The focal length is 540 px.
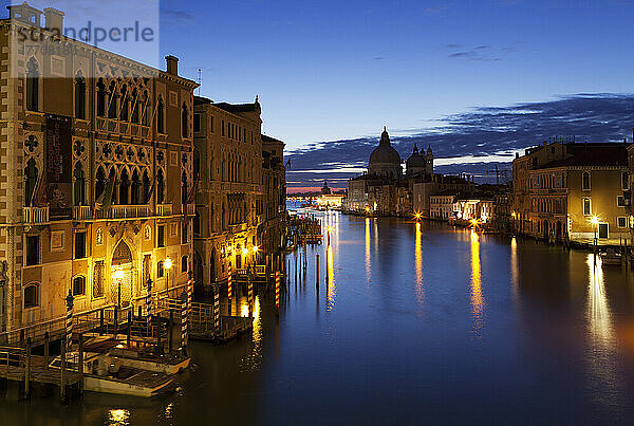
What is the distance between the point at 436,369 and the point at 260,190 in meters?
25.6

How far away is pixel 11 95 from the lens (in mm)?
18656

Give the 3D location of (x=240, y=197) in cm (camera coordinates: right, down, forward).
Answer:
(-515, -106, 3647)

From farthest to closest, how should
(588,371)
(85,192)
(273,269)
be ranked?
(273,269)
(85,192)
(588,371)

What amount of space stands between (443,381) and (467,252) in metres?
43.7

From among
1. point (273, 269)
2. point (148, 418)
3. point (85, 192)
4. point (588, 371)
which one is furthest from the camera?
point (273, 269)

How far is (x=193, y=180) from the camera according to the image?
30.0m

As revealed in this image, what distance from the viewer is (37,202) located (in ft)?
62.8

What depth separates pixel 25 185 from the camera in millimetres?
19391

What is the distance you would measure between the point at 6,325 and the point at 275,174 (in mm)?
36632

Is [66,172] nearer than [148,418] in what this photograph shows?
No

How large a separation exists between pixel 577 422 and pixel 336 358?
8.48m

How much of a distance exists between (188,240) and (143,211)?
14.6 feet

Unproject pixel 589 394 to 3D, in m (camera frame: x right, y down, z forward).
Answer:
(8.12, 5.43, 16.20)

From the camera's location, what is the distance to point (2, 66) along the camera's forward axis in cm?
1873

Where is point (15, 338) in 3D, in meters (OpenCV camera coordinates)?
(-10.40, 4.33, 18.70)

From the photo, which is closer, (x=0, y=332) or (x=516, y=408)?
(x=516, y=408)

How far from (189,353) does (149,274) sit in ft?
22.1

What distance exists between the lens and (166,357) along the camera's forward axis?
1817 centimetres

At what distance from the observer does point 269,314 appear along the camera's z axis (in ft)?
89.2

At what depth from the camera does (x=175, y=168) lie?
90.2 feet

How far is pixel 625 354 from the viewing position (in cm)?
2012

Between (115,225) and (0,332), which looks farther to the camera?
(115,225)
